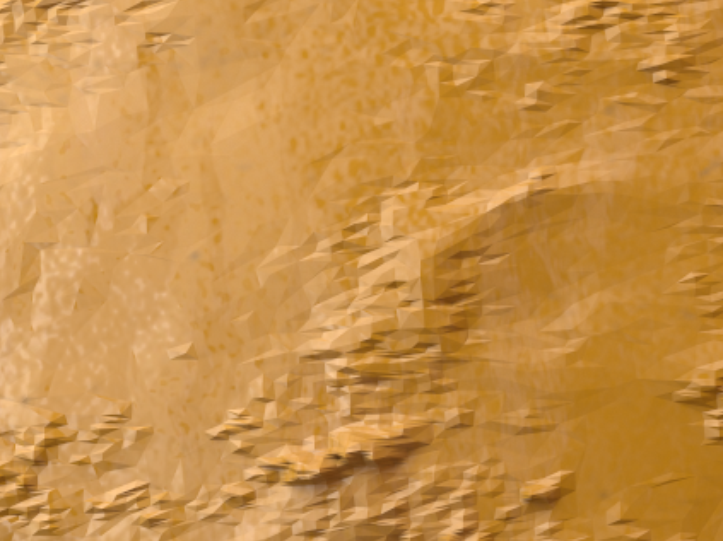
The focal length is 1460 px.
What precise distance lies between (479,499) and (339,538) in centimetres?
10

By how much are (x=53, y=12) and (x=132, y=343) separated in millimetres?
239

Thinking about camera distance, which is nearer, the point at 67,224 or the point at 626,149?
the point at 626,149

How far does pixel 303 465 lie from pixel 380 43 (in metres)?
0.29

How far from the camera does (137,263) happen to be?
3.55 feet

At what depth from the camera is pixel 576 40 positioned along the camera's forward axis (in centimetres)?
97

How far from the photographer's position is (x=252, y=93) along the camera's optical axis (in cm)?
106

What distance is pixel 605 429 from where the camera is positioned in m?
0.97

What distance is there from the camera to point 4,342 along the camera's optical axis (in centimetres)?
111

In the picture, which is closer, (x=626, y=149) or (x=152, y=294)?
(x=626, y=149)

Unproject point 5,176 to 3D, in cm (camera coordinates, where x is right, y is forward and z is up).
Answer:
(-24, 111, 7)

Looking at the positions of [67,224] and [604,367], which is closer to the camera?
[604,367]

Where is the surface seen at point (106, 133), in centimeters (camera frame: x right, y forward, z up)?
(-17, 109, 10)

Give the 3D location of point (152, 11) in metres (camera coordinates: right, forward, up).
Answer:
(-0.14, 1.08, 0.18)

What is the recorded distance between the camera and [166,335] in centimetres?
107

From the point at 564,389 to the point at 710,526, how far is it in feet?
0.44

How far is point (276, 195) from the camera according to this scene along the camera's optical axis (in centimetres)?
105

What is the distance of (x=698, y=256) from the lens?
0.95 metres

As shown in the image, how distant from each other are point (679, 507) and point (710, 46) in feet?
1.01

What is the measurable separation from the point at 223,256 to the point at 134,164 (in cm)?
9

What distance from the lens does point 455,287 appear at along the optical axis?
999 millimetres
